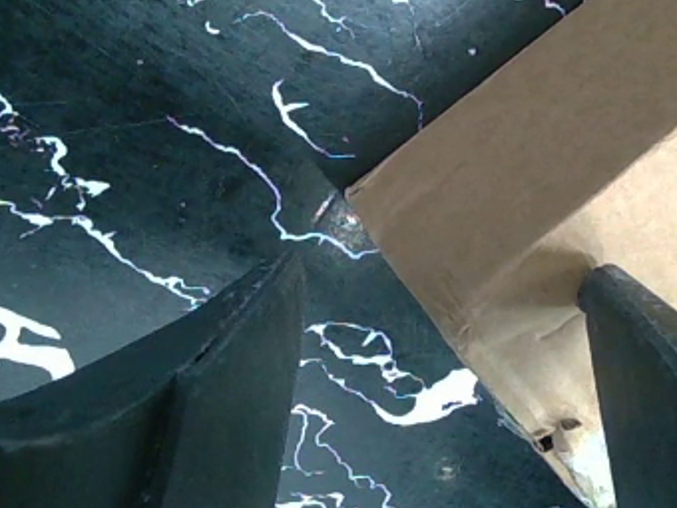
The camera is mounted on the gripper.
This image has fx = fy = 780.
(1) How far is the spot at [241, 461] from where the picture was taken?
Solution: Depth: 11.1 centimetres.
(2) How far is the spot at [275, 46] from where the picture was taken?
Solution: Depth: 18.3 centimetres.
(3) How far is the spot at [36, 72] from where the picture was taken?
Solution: Depth: 17.4 centimetres.
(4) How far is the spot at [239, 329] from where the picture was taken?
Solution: Depth: 11.0 centimetres.
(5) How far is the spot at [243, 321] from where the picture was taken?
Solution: Depth: 11.2 centimetres.
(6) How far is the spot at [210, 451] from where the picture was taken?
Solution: Depth: 9.7 centimetres.
